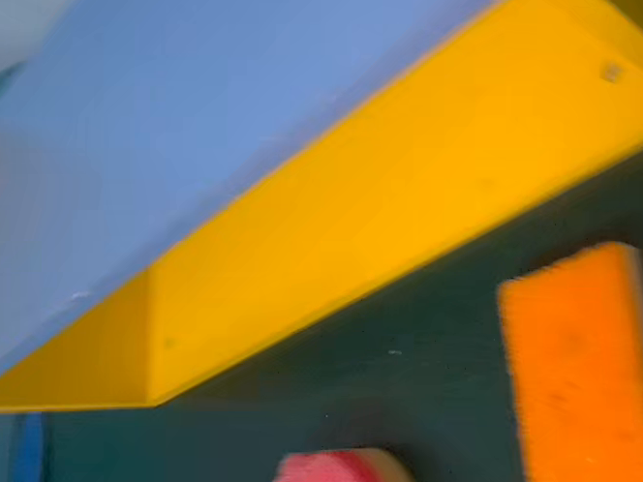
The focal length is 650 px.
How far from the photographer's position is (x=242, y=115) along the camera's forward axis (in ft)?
0.943

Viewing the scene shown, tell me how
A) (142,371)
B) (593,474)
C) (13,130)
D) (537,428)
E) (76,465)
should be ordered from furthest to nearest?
(76,465) > (142,371) > (13,130) > (537,428) > (593,474)

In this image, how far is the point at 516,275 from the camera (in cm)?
33.1

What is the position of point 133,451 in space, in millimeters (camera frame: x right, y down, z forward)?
(-142, 162, 649)

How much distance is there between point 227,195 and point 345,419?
0.600 ft

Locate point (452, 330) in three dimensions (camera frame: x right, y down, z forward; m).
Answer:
(0.074, 0.046, 0.363)

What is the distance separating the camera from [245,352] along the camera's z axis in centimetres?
51.9

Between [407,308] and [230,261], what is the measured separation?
187 mm

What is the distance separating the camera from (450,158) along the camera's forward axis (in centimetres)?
36.8

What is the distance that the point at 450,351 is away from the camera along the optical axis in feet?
1.190

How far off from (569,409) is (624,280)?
58 mm

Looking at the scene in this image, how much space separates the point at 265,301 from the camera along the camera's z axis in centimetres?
50.1

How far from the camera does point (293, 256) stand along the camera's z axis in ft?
1.580

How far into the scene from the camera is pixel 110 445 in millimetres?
686

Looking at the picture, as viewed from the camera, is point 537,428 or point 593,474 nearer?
point 593,474

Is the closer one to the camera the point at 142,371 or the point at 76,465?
the point at 142,371

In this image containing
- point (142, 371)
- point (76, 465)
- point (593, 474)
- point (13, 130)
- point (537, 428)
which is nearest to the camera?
point (593, 474)

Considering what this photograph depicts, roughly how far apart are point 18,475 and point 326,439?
499 mm

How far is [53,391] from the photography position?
0.570m

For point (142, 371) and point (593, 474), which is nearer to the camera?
point (593, 474)

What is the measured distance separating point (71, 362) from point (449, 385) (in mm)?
329

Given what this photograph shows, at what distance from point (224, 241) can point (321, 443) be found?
0.181 meters

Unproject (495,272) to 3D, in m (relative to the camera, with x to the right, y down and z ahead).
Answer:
(0.093, 0.016, 0.344)
